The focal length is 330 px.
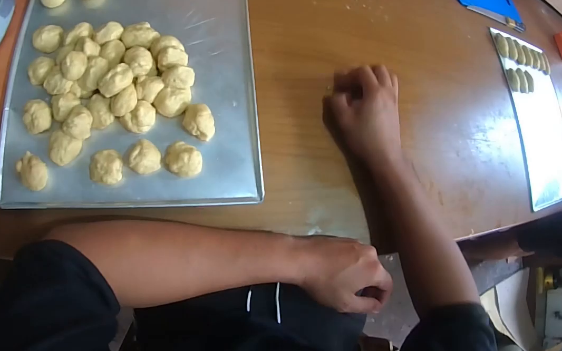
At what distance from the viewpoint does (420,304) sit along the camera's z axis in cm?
37.2

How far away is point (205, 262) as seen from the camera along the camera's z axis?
0.295 m

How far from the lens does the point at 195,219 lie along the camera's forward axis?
36.6cm

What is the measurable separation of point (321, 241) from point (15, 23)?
0.507 meters

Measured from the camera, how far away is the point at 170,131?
35.2 centimetres

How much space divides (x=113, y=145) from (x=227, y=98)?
147mm

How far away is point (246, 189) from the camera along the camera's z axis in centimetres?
36.6

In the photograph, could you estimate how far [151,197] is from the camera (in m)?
0.334

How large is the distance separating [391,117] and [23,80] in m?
0.477

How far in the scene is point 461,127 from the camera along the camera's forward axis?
0.529 metres

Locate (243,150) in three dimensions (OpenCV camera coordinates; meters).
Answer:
(-0.043, -0.028, 0.372)

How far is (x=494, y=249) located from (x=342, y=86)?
1.099 metres

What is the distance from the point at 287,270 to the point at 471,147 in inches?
16.82

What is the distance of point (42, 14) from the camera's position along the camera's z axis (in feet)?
1.039

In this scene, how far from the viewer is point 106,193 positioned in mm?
317

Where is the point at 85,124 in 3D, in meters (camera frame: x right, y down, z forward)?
(-0.210, -0.052, 0.300)

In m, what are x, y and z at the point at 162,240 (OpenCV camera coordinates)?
(-0.111, 0.063, 0.290)

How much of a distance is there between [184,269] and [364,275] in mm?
188
